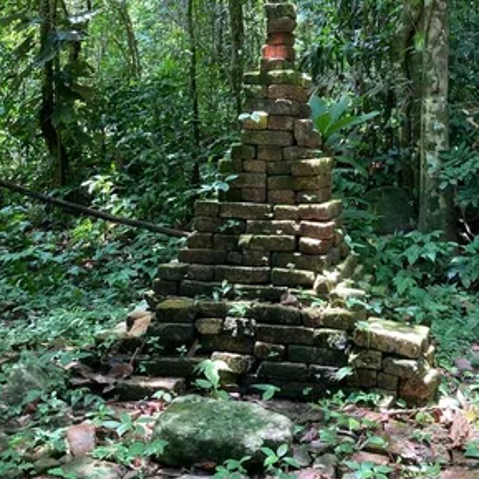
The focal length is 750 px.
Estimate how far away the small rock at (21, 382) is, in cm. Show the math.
Edges: (3, 386), (49, 386)
Actual size: about 21.4 cm
Size in pixels = 49 - 3 = 46 px
Distance from the camera = focal length * actual size / size in pixels = 750 * 21.4 / 46 = 348.9 cm
